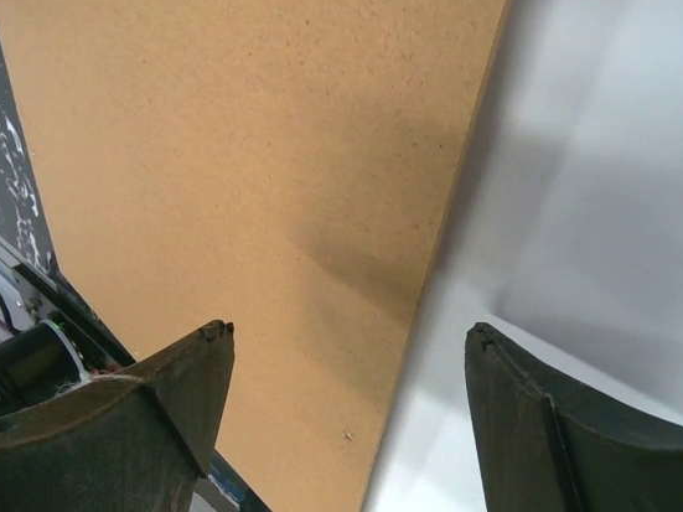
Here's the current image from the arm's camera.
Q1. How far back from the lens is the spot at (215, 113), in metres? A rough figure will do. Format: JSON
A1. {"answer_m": 0.20}

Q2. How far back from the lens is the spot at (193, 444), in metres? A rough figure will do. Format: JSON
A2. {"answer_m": 0.12}

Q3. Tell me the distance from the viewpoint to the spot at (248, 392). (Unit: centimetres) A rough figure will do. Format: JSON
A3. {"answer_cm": 27}

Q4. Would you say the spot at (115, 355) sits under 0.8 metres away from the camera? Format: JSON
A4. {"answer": true}

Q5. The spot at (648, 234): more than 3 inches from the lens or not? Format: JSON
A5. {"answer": true}

